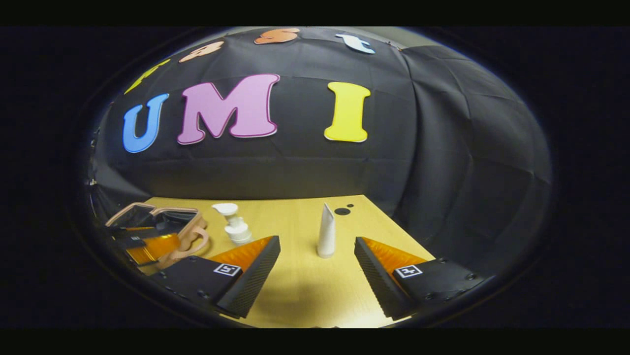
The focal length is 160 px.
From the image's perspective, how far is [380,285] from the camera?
7.4 centimetres

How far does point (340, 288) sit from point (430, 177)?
24.53 inches

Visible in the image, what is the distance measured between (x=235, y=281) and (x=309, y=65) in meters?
0.61

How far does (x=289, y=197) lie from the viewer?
2.000 ft

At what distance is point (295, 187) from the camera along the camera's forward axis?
0.58 m

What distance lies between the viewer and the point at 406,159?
63.2cm

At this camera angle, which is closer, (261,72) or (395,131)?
(261,72)

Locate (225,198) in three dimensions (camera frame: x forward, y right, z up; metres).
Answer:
(0.562, -0.367, -0.080)

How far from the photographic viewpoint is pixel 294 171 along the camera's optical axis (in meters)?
0.55

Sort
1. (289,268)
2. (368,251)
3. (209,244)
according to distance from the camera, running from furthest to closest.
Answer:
1. (209,244)
2. (289,268)
3. (368,251)

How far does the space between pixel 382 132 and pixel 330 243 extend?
19.84 inches

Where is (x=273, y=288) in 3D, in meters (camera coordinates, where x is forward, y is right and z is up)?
(0.226, -0.080, -0.231)

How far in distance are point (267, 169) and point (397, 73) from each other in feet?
2.41

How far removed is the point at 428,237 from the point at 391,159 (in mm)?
475

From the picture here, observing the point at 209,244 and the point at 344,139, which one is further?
the point at 344,139

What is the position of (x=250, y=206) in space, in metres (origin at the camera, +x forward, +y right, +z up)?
(0.545, -0.243, -0.105)

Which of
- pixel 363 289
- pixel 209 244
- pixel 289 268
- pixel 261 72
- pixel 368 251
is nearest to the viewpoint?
pixel 368 251

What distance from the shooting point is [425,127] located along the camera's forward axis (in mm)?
548

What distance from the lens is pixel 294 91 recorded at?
0.43 metres

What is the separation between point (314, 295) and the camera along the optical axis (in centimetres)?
21.7

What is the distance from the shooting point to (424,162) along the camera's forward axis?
0.58 m

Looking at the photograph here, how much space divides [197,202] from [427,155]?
1023 millimetres

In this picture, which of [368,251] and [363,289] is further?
[363,289]
